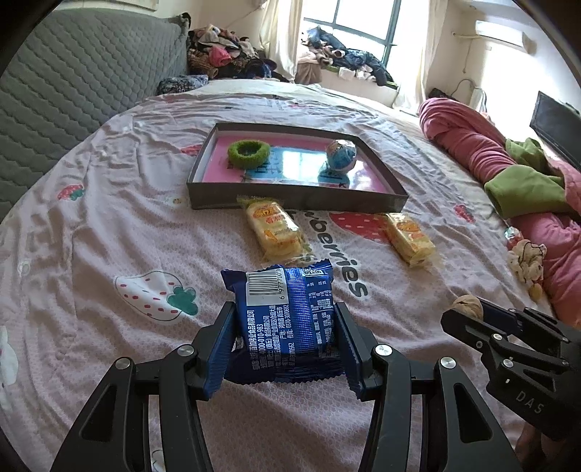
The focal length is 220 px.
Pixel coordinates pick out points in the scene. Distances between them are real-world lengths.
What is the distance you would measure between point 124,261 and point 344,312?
7.83 inches

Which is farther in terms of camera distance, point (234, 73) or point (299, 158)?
point (234, 73)

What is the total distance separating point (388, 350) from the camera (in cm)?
7.6

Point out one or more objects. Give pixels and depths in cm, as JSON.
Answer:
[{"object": "blue snack packet", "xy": [287, 320], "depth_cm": 10.8}]

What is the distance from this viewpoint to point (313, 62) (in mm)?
1874

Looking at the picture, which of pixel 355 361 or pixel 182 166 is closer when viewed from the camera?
pixel 355 361

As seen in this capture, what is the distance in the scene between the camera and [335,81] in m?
2.115

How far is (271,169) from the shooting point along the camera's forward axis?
33.2 centimetres

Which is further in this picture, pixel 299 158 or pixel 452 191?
pixel 452 191

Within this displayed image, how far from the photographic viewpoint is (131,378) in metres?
0.056

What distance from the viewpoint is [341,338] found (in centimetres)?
9.7

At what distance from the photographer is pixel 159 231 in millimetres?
213

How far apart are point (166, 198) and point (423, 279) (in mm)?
322

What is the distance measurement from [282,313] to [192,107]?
0.677 m

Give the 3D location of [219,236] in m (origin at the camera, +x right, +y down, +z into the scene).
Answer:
(-0.069, -0.012, 0.224)

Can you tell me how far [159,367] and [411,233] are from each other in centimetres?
26.0

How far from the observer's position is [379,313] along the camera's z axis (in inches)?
6.98

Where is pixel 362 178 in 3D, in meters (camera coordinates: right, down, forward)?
(0.130, -0.122, 0.357)
